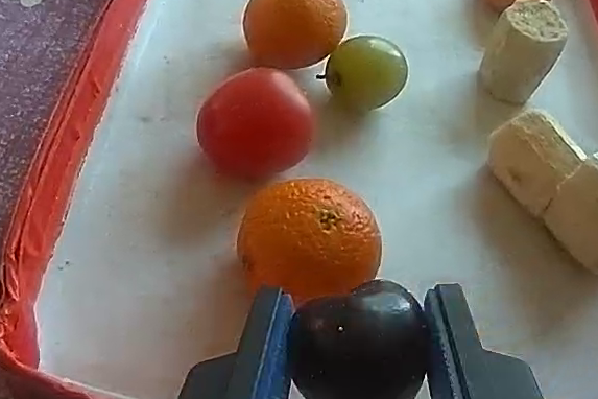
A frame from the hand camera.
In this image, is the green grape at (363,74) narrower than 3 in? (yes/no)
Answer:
Yes.
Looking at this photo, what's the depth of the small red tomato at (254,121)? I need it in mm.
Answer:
179 mm.
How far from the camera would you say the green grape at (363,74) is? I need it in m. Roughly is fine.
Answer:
0.21 m.
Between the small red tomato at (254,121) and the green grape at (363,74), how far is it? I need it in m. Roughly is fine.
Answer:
0.05 m.
